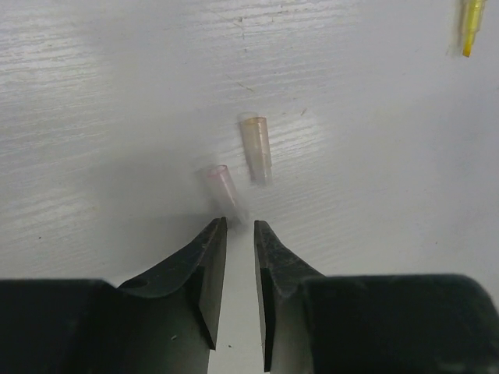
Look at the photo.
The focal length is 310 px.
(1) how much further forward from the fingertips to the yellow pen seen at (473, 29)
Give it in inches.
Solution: 2.9 in.
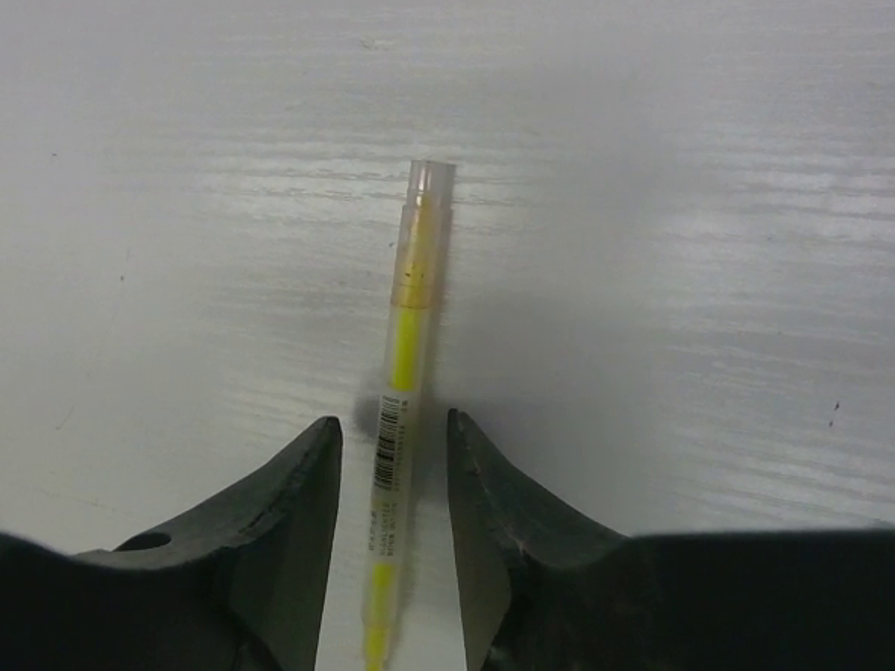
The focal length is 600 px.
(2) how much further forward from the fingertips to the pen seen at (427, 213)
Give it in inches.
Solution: 1.1 in.
